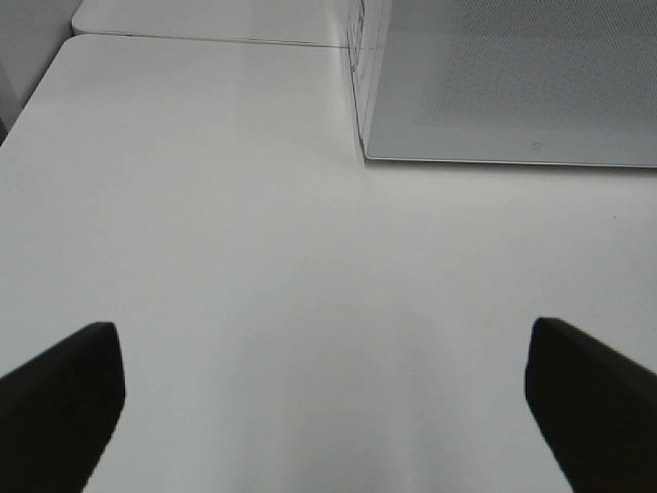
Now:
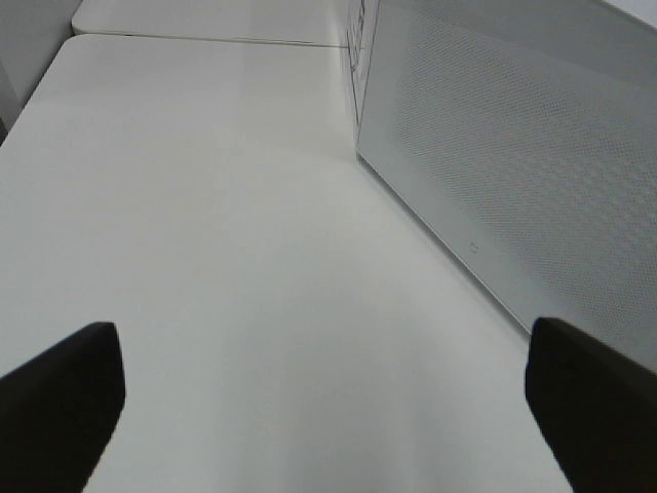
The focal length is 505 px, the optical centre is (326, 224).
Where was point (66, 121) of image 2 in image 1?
[65, 122]
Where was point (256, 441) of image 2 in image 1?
[257, 441]
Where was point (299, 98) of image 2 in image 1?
[299, 98]
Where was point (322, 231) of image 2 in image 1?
[323, 231]
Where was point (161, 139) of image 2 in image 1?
[161, 139]
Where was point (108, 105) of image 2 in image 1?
[107, 105]
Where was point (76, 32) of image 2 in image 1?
[76, 32]
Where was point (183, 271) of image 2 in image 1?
[183, 272]
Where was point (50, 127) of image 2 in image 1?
[50, 128]
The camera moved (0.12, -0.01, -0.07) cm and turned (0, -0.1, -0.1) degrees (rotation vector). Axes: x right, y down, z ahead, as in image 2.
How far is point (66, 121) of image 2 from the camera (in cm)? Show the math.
Same point in image 1: (65, 122)
Lens distortion: small
Without the rotation = (65, 122) rotated by (0, 0.1, 0.1) degrees = (66, 122)
Parallax in y = 122 - 121 = 1 px, too small to triangulate
Depth by eye ≈ 51.6 cm
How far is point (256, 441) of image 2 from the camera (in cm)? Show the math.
Same point in image 1: (257, 441)
Lens distortion: small
Without the rotation = (257, 441) rotated by (0, 0.1, 0.1) degrees = (258, 441)
Parallax in x = 258 - 256 = 2 px, too small to triangulate
Depth by eye ≈ 30.7 cm
